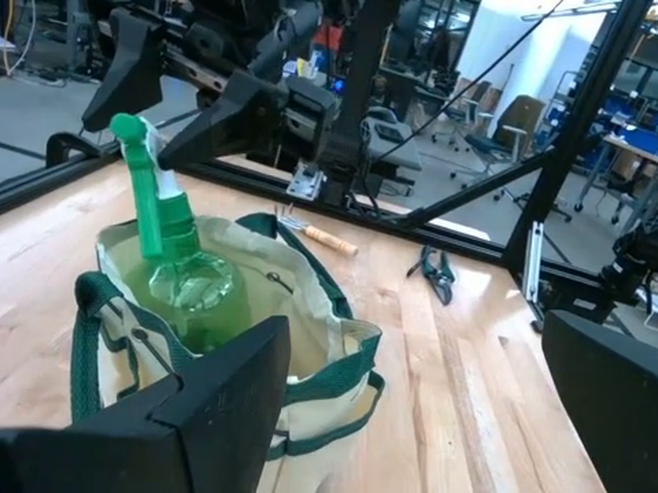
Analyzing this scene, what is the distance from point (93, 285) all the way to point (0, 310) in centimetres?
22.6

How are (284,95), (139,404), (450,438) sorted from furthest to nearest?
1. (450,438)
2. (284,95)
3. (139,404)

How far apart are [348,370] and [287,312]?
4.69 inches

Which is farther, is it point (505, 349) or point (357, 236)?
point (357, 236)

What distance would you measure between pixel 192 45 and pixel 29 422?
28.0 centimetres

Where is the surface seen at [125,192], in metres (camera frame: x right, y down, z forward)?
(-0.293, -0.078, 0.674)

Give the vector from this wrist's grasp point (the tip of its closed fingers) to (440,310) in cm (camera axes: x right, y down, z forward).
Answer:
(13.7, 7.0, 50.4)

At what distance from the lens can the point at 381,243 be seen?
0.77m

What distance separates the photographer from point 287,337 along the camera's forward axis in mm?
105

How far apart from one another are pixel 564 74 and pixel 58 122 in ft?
14.32

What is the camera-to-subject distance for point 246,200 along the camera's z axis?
30.12 inches

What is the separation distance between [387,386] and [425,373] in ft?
0.20

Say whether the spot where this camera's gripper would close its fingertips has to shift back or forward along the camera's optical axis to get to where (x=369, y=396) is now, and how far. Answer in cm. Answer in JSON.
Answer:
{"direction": "forward", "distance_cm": 14.5}

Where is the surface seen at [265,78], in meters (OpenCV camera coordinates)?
(-0.042, -0.114, 0.306)

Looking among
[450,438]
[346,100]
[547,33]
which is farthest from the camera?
[547,33]

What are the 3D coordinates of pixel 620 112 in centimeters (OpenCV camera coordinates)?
(317.7, -146.1, 453.4)

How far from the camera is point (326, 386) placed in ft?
0.73

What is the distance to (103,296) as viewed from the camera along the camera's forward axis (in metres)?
0.25

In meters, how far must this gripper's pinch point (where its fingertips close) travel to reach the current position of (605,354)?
0.04

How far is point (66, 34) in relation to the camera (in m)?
4.22

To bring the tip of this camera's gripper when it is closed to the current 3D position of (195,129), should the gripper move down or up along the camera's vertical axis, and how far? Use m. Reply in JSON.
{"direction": "up", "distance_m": 0.090}

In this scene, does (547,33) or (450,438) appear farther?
(547,33)

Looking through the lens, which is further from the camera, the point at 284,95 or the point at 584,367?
the point at 284,95

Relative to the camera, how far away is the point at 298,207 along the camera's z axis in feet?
2.63

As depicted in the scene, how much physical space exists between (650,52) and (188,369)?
19.309 ft

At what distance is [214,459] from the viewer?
0.230ft

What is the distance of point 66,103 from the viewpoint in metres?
3.64
